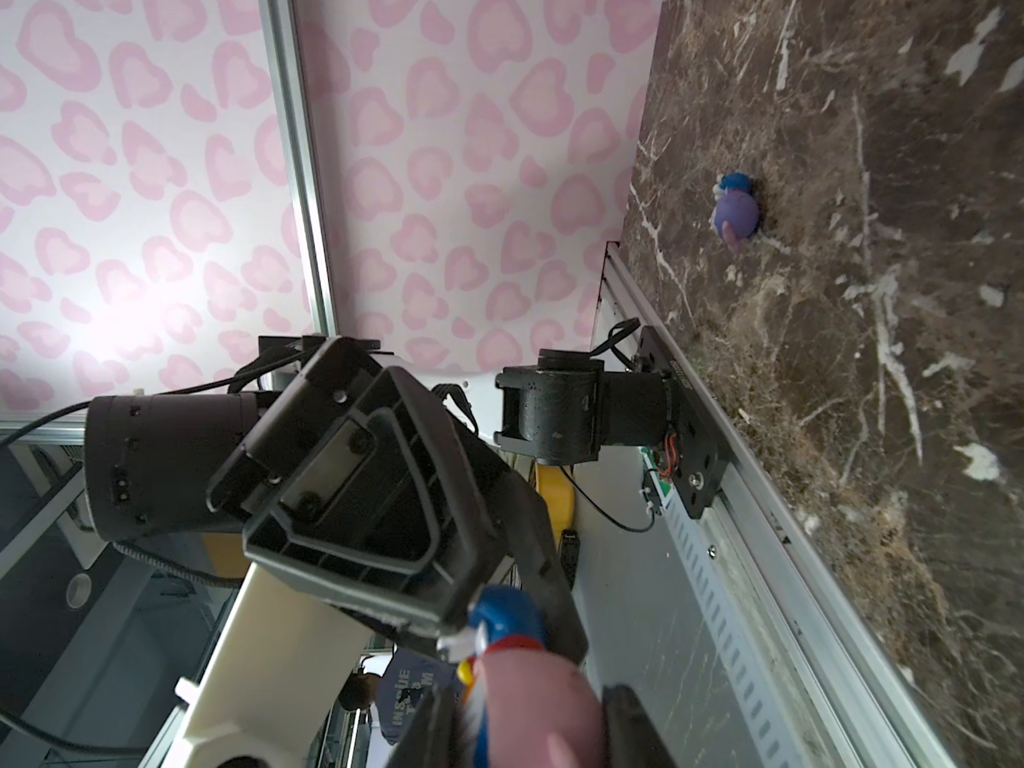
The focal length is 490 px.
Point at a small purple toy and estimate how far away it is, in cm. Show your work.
Position in the image: (739, 215)
Opposite edges: (734, 252), (738, 172)
Apparent span = √((738 - 734)² + (252 - 172)²) = 80 px
Physical span ≈ 5.1 cm
Distance from the camera = focal length × physical span / apparent span = 490 × 5.1 / 80 = 31.2 cm
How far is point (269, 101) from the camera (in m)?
0.56
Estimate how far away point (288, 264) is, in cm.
66.8
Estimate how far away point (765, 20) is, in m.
0.32
